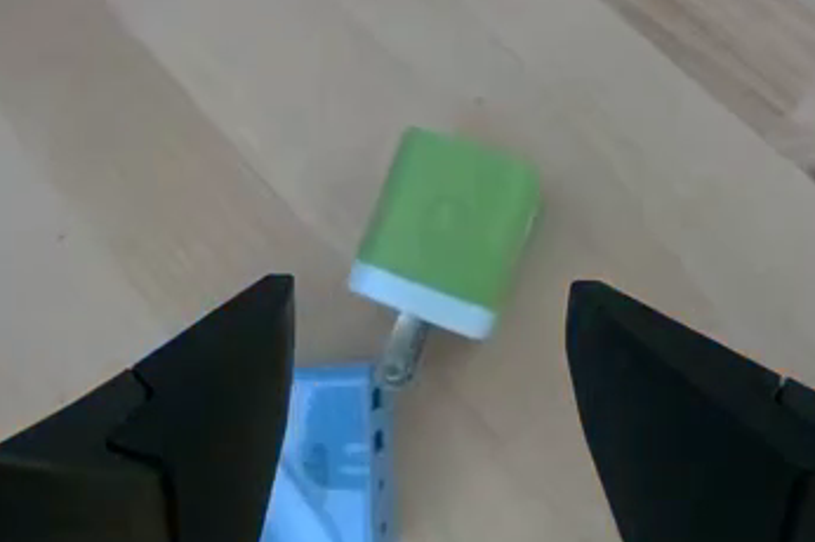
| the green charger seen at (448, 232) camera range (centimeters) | 15.9 |
